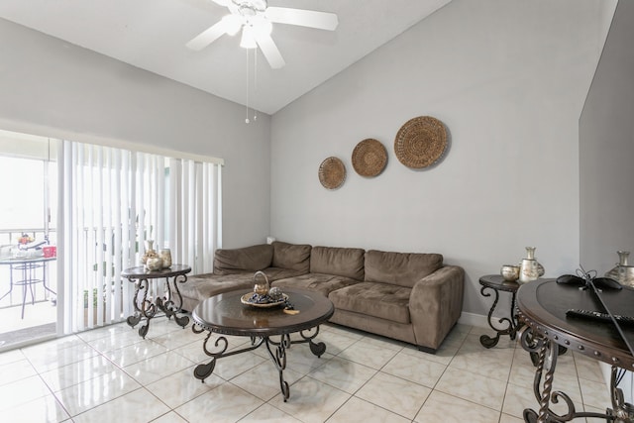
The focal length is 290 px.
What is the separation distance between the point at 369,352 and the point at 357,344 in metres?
0.18

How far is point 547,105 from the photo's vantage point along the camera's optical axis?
2730 mm

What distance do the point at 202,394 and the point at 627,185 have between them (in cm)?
251

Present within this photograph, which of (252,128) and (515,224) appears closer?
(515,224)

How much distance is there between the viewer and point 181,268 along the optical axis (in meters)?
3.15

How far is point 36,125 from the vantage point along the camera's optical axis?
8.50 ft

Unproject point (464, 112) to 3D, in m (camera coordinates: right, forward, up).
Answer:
(1.59, 3.15, 1.07)

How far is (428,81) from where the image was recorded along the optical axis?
3.36 m

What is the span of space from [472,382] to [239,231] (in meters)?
3.40

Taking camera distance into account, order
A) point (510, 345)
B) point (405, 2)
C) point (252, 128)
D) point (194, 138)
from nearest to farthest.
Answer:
point (510, 345) < point (405, 2) < point (194, 138) < point (252, 128)

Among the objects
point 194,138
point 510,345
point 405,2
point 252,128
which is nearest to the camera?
point 510,345

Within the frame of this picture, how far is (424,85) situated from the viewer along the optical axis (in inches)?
133

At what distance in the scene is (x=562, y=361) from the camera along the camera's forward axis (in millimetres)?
2361

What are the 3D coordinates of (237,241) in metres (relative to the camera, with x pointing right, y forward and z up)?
(-1.20, 4.38, -0.45)

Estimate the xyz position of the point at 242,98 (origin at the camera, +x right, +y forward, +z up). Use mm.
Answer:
(-1085, 4227, 1638)

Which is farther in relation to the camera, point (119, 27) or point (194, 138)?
point (194, 138)

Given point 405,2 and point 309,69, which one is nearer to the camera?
point 405,2

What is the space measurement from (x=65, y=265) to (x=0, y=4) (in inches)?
87.4

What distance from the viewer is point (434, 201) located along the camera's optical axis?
10.9 ft

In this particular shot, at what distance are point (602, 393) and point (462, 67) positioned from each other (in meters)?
3.03

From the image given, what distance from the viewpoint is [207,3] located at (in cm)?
253

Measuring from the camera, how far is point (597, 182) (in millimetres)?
1793

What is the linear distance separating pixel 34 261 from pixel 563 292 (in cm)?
548
